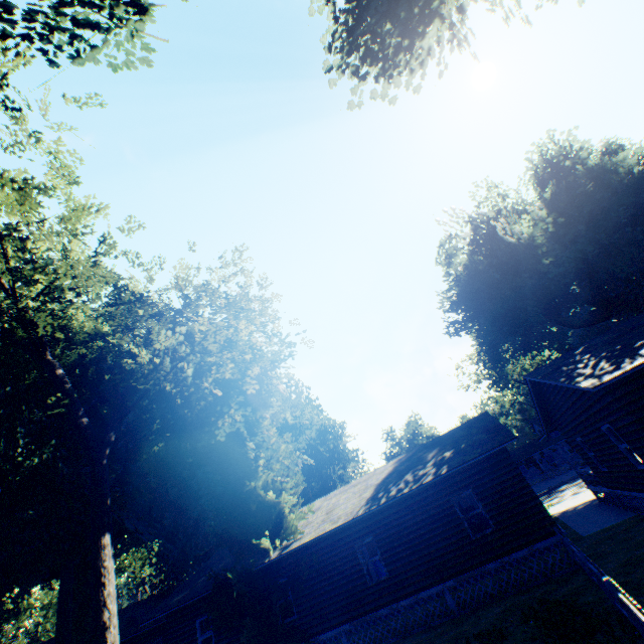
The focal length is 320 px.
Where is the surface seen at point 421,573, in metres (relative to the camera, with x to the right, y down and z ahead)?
(4.17, 10.57, 13.56)

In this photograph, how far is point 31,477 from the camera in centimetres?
1304

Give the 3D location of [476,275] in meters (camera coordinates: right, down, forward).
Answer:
(14.59, -4.42, 30.42)

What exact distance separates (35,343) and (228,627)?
1515 centimetres

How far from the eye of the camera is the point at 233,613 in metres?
15.5

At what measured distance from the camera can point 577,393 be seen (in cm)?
1229

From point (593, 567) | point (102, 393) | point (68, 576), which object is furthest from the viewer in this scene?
point (102, 393)

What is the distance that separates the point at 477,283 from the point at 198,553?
1160 inches

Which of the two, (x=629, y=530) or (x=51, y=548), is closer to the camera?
(x=629, y=530)

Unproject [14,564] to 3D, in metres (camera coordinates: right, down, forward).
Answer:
(-13.26, 10.44, 13.89)

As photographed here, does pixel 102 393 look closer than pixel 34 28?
No

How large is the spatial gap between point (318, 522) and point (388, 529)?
379cm

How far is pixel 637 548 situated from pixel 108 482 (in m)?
18.1

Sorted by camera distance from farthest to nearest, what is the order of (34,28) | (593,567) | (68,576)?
(68,576), (34,28), (593,567)

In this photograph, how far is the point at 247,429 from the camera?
18641 mm

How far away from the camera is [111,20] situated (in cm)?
968

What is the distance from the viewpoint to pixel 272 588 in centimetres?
1538

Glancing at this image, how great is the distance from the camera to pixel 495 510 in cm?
1325

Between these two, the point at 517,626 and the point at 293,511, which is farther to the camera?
the point at 293,511

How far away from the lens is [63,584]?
14.0 m

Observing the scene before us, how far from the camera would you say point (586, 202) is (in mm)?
20891

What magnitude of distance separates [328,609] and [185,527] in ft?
28.8

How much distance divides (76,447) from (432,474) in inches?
652
